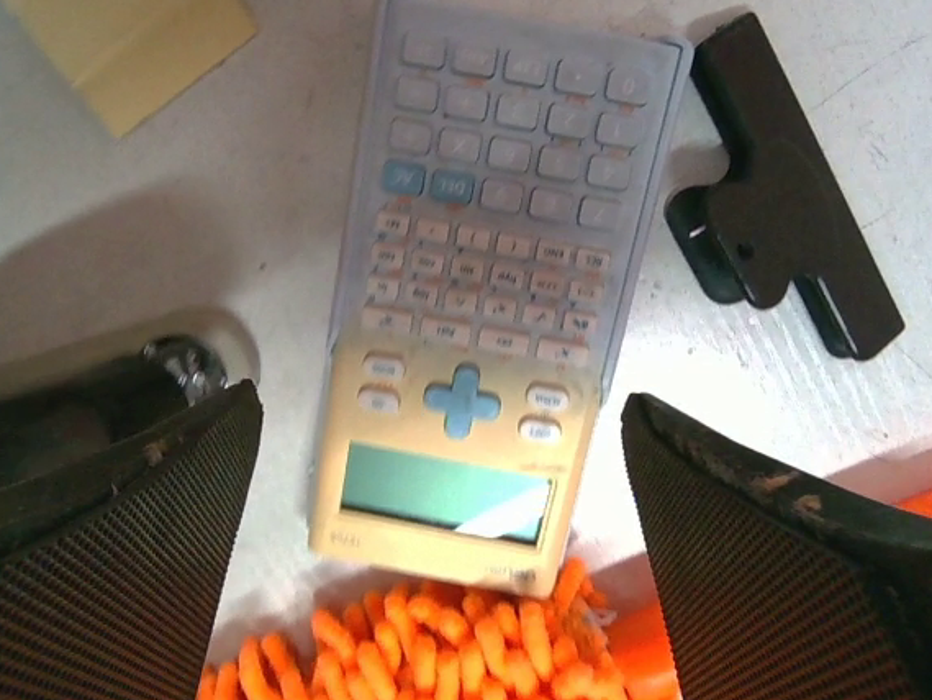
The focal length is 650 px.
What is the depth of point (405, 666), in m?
0.20
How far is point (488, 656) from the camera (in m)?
0.19
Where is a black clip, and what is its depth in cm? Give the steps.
Position in the image: (757, 231)
Edges: (681, 247), (833, 174)
Apparent size = sqrt((833 - 681)^2 + (247 - 174)^2) = 169 px
Actual size ≈ 4.4 cm
Depth = focal length * actual size / apparent size = 650 * 4.4 / 169 = 16.9 cm
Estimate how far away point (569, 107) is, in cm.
16.3
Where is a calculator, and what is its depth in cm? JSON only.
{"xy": [513, 136], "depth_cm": 16.7}
